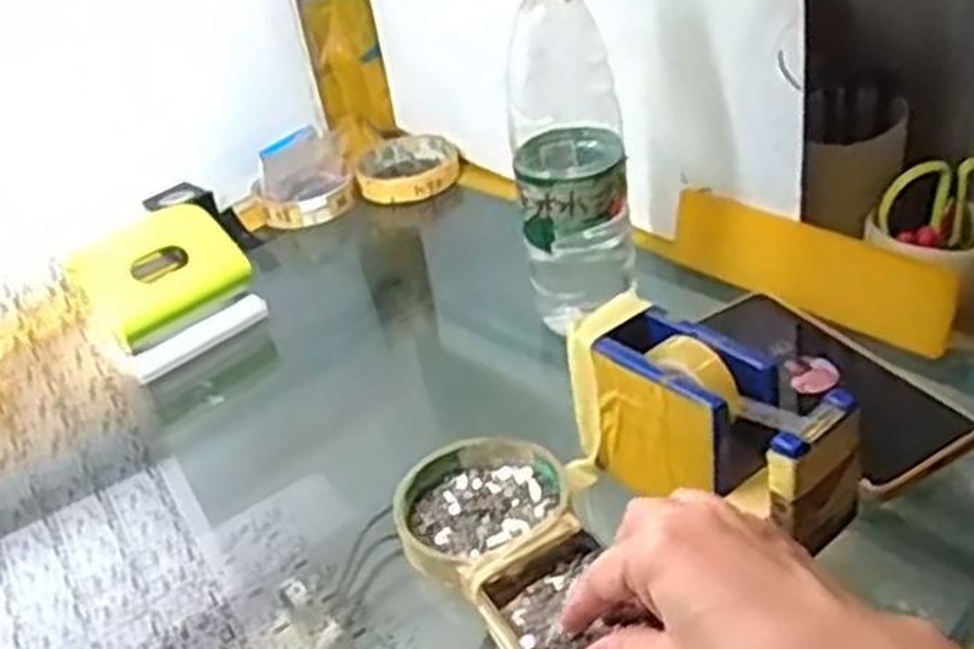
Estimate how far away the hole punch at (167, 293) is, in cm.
67.1
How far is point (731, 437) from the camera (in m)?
0.446
